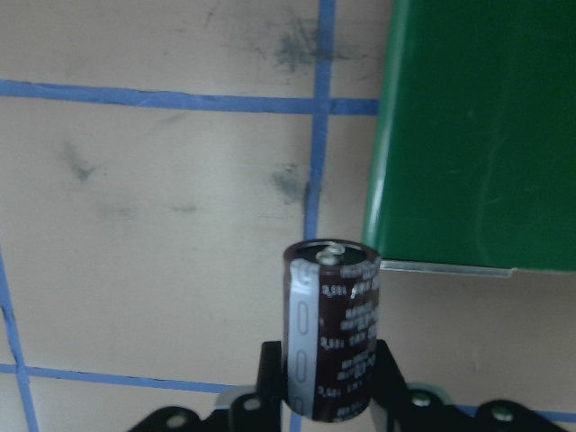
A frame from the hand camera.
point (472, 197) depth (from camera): 8.4 inches
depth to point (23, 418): 15.1 inches
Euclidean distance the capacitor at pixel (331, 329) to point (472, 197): 5.1 inches
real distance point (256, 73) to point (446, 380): 11.0 inches
